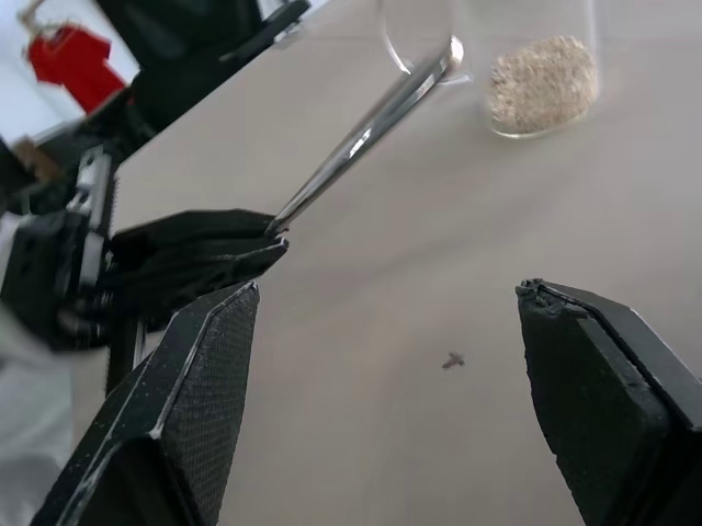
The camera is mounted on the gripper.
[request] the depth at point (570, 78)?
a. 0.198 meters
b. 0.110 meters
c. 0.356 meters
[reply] a
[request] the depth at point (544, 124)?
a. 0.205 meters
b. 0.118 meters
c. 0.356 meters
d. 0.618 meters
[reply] a
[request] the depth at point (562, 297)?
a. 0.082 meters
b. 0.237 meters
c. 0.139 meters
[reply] a
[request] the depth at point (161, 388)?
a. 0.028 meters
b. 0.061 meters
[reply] b
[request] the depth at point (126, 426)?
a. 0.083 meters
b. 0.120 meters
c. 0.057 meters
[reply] c
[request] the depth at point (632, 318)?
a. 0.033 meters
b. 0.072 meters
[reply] b
